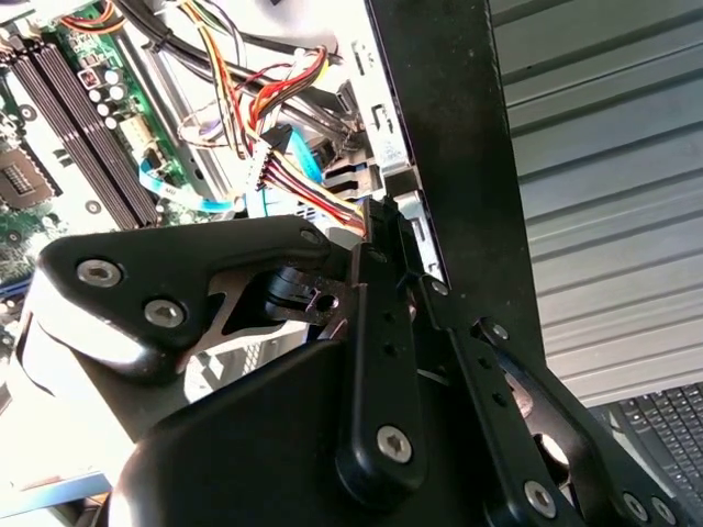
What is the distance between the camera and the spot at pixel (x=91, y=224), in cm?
34.4 centimeters
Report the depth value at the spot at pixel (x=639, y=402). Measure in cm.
59.9 centimeters
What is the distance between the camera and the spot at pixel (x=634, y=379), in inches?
18.7 inches
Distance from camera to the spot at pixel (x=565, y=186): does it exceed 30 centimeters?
yes
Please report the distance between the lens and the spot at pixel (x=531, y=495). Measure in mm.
68 millimeters
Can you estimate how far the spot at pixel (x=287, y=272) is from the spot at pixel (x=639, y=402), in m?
0.674 meters
